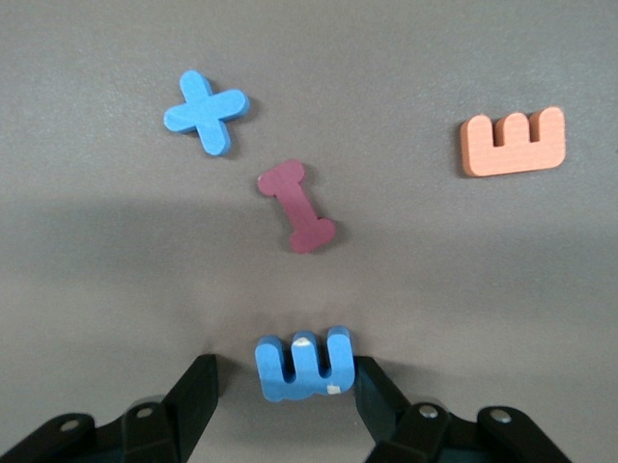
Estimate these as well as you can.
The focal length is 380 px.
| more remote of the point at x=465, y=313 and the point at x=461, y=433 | The point at x=465, y=313 |
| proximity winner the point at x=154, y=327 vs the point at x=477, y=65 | The point at x=477, y=65 |
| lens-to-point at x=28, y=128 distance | 14 centimeters |
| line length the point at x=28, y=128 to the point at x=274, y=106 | 10 centimeters |
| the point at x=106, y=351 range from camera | 15 centimeters |
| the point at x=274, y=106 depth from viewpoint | 14 centimeters |
